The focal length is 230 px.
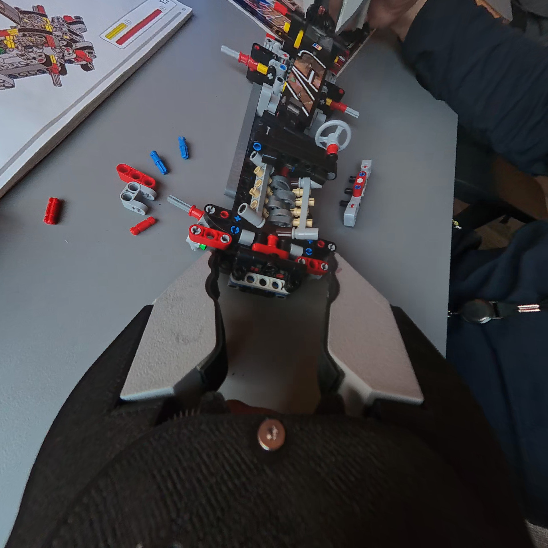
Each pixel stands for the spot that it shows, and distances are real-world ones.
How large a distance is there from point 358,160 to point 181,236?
0.187 meters

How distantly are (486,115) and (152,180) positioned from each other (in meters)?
0.432

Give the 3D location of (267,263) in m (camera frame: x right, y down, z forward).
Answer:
(-0.004, -0.006, 0.132)

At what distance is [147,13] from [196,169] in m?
0.153

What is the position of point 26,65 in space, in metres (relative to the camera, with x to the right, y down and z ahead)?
(-0.156, -0.131, 0.145)

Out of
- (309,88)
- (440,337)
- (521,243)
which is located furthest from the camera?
(521,243)

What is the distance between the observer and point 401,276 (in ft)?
0.663

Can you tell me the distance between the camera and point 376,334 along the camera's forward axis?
3.07 inches

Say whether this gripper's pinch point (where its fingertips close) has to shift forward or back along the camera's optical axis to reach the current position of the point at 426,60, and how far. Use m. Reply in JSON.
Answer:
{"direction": "forward", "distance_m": 0.148}

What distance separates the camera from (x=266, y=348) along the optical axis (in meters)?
0.146

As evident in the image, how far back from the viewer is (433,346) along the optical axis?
7.4cm

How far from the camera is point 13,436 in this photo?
10.0 centimetres

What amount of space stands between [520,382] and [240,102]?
0.345 m

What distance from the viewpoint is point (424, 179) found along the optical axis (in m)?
0.256

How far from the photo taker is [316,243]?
0.149 m

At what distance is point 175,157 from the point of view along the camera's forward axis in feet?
0.543

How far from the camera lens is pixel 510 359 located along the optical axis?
209mm

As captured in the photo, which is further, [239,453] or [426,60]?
[426,60]

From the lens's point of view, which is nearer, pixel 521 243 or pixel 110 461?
pixel 110 461

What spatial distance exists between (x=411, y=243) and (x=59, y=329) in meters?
0.266

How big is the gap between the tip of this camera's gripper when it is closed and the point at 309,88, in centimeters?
11.5

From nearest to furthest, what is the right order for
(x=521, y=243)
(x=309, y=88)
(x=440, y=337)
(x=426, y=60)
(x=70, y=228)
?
(x=70, y=228), (x=309, y=88), (x=440, y=337), (x=521, y=243), (x=426, y=60)

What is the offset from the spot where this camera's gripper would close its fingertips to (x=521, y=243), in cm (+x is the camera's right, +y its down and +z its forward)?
(26.2, -1.8, 9.1)

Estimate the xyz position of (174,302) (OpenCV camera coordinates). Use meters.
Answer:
(-0.040, 0.011, 0.091)

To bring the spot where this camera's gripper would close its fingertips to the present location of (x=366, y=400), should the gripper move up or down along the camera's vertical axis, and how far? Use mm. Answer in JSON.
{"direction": "down", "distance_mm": 49}

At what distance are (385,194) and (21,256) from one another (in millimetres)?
273

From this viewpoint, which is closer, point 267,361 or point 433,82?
point 267,361
